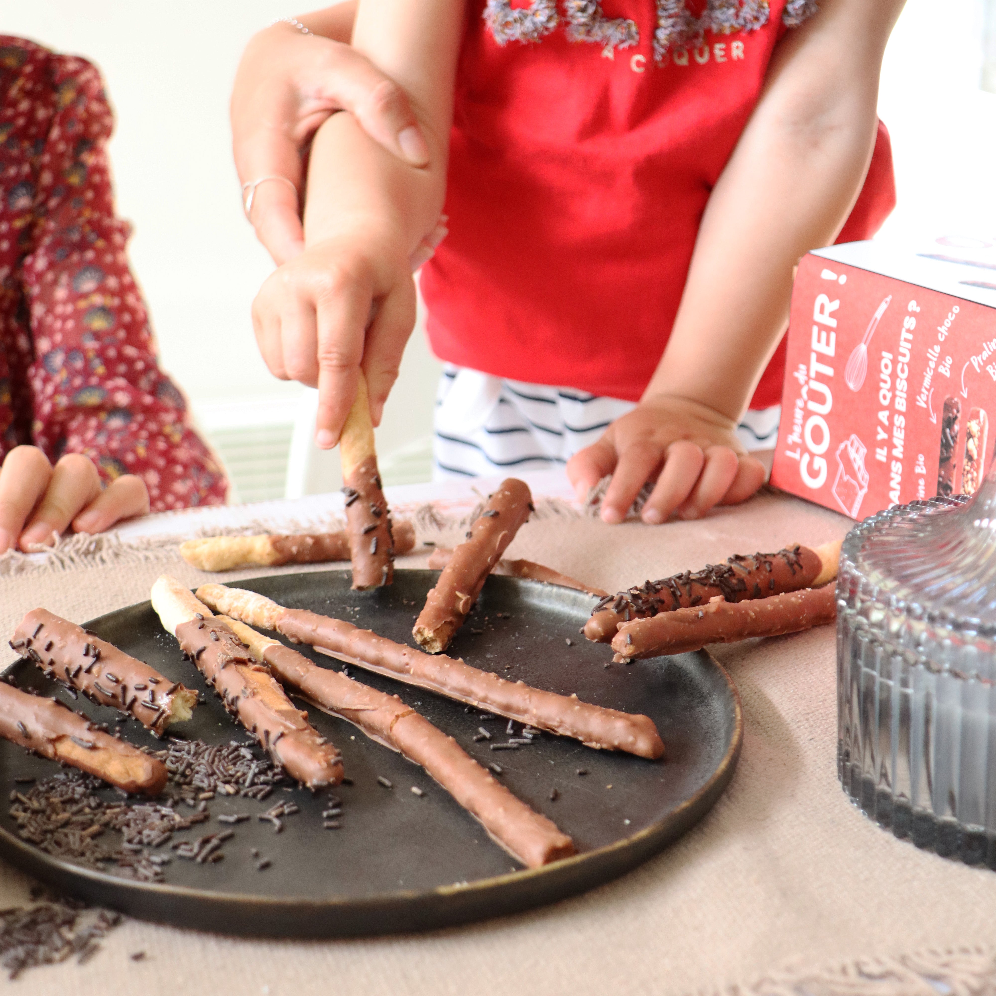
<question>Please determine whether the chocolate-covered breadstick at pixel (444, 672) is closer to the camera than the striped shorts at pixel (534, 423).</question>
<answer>Yes.</answer>
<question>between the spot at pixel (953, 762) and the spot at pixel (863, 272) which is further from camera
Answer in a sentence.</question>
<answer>Of the spot at pixel (953, 762) and the spot at pixel (863, 272), the camera is farther from the spot at pixel (863, 272).</answer>
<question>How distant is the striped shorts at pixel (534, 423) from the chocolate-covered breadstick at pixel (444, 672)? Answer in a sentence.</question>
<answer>The real-world distance between the chocolate-covered breadstick at pixel (444, 672) and the striped shorts at pixel (534, 423) is approximately 380 millimeters.</answer>
